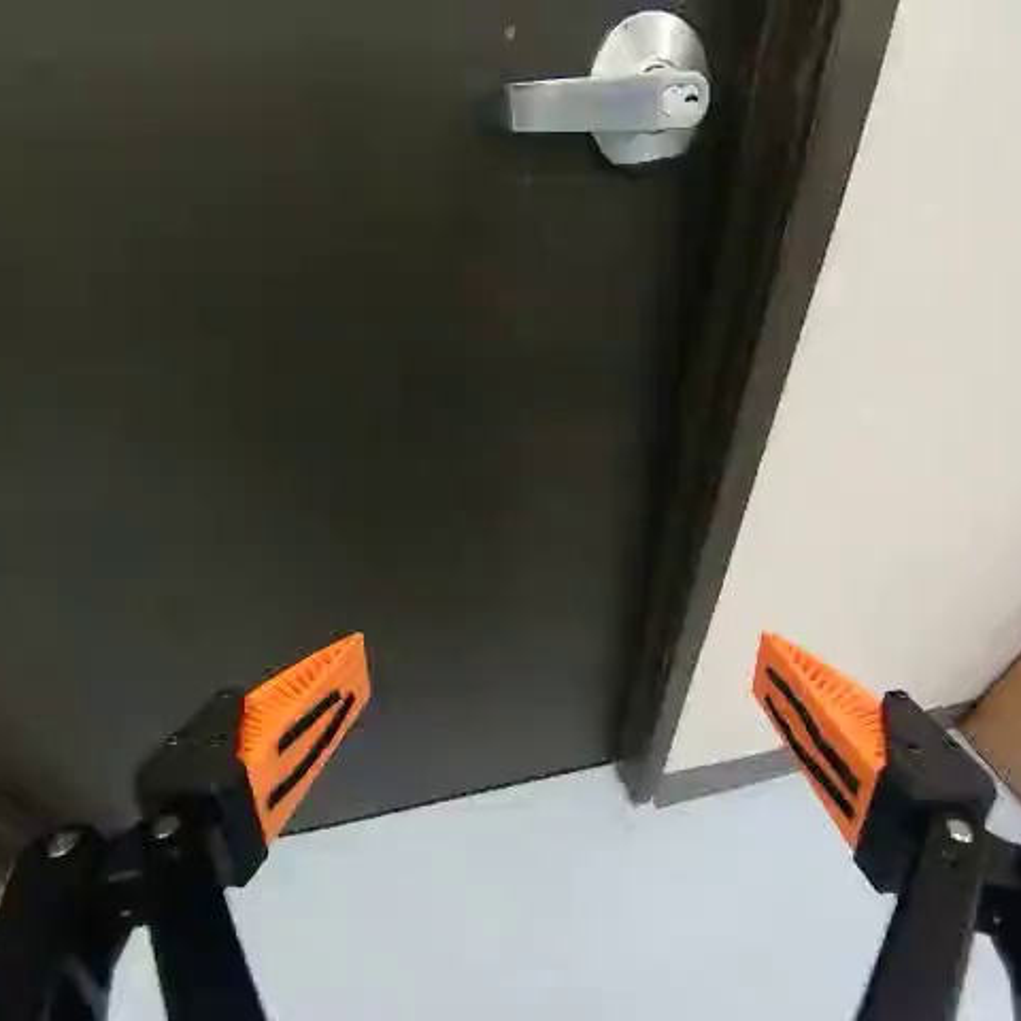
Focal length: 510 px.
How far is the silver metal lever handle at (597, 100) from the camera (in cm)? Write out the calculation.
True size ≈ 12.3 cm
Endpoints: (504, 102), (709, 99)
Size in pixels = √((709 - 504)² + (102 - 99)²) = 205 px
Depth = focal length × true size / size in pixels = 510 × 12.3 / 205 = 30.6 cm
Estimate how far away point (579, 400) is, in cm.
48.9
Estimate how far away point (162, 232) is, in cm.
34.5
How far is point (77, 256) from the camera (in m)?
0.344
